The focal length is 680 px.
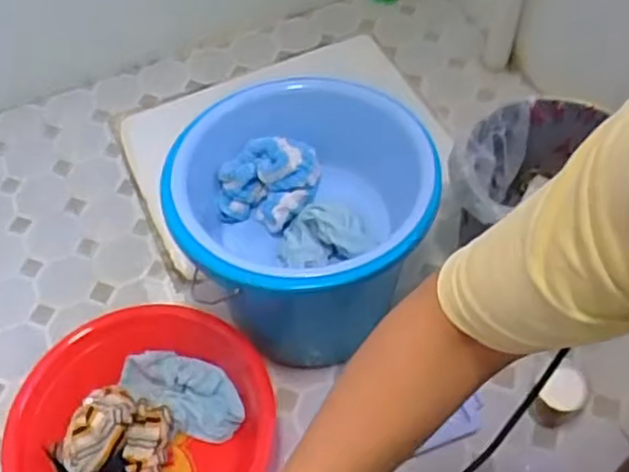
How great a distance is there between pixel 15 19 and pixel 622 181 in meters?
1.56

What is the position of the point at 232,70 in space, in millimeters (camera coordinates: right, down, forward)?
(-166, -336, 1374)

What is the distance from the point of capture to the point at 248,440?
3.008 ft

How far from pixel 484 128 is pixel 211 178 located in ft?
1.20

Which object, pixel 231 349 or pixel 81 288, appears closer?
pixel 231 349

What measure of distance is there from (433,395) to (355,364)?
54 mm

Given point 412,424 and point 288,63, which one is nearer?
point 412,424

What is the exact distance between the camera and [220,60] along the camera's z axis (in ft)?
4.51

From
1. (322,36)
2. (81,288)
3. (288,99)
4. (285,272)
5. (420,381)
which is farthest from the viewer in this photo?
(322,36)

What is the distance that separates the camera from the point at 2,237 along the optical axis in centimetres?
113.8

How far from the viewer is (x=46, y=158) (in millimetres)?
1219

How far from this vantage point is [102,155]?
124.3 cm

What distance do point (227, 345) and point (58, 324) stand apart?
0.31 metres

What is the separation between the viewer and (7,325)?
3.435 feet

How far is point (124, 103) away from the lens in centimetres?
133.3

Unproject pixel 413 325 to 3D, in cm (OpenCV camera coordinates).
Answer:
(6.5, 5.8, 44.7)

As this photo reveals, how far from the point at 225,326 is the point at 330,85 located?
1.162 feet

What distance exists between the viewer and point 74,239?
1.14 m

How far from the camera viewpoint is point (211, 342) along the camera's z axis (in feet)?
3.02

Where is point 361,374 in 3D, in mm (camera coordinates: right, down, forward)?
(31, 92, 453)

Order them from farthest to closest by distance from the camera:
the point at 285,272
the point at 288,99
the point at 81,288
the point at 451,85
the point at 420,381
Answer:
the point at 451,85
the point at 81,288
the point at 288,99
the point at 285,272
the point at 420,381

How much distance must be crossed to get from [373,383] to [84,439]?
21.96 inches
